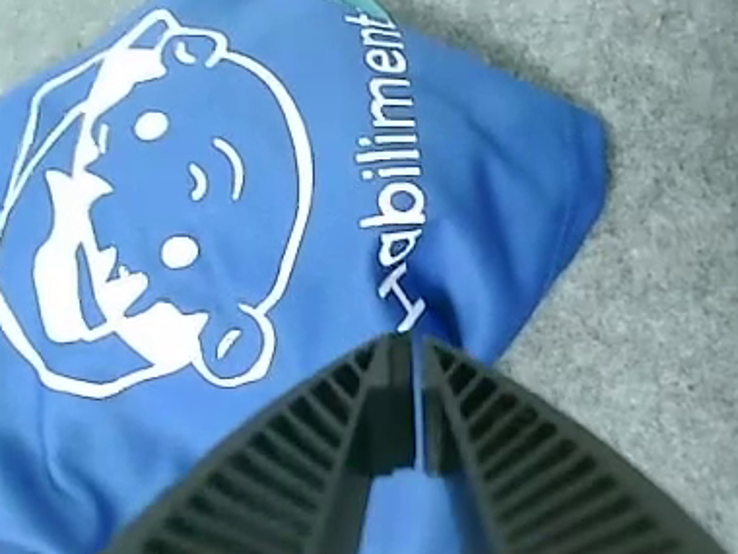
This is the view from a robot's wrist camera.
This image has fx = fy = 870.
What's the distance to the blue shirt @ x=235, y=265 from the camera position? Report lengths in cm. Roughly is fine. About 28 centimetres.
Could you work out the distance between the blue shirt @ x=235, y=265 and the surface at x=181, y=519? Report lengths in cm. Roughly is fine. Around 19 centimetres, point to point.
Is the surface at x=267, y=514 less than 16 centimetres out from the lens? Yes
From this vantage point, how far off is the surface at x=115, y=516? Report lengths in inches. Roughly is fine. 12 inches or so.
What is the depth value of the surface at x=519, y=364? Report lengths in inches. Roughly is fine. Estimated at 12 inches.
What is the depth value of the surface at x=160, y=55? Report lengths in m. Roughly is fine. 0.30 metres or so.
